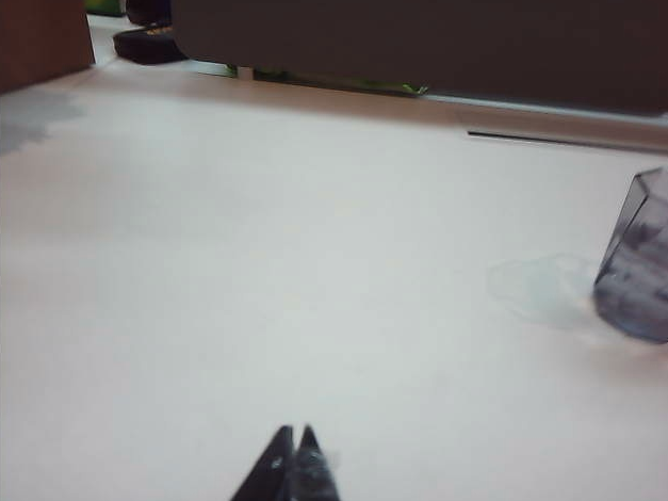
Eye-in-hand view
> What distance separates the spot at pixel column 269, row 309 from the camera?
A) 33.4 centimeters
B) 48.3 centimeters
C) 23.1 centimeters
A
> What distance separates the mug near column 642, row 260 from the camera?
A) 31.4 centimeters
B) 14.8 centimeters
A
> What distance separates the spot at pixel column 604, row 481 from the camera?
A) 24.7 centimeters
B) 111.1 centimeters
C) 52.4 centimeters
A
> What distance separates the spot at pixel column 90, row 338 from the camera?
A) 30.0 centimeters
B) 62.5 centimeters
A
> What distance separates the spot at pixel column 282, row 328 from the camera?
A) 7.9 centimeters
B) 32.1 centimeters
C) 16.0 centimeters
B
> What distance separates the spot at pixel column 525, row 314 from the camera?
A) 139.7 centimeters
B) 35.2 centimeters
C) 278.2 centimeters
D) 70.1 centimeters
B
